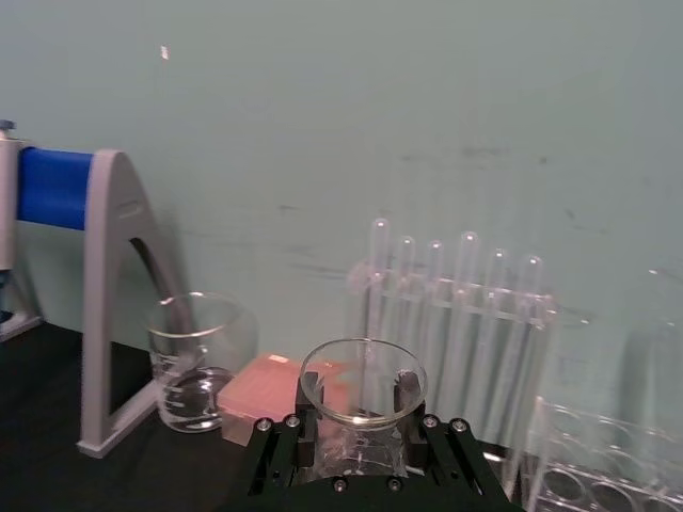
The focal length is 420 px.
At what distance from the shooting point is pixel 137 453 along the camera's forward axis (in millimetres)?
395

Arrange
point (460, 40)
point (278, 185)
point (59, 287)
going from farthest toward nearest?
point (59, 287) > point (278, 185) > point (460, 40)

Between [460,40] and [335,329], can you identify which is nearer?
[460,40]

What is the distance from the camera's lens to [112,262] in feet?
1.23

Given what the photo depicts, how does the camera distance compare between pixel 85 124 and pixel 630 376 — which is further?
pixel 85 124

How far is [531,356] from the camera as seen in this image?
371 millimetres

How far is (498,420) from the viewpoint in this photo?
1.341ft

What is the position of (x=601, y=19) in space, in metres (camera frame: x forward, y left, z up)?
(0.284, -0.179, 0.161)

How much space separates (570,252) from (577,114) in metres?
0.11

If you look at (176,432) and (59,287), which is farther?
(59,287)

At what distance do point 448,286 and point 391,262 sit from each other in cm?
5.6

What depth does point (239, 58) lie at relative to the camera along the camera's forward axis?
38.4 centimetres

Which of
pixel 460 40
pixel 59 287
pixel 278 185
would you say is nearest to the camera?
pixel 460 40

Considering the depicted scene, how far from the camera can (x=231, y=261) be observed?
0.46 metres

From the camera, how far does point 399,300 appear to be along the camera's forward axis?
0.40m

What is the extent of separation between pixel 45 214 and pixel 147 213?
90mm

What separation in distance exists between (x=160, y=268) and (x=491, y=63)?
359mm

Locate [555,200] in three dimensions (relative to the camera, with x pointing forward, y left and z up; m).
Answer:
(0.331, -0.171, 0.045)

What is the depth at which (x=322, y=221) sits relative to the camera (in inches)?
16.09

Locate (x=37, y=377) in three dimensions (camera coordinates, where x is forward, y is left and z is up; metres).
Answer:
(0.497, 0.359, -0.145)

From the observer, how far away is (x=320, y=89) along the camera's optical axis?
36.7 cm

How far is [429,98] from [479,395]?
0.28 metres

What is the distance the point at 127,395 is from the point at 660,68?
0.57 m
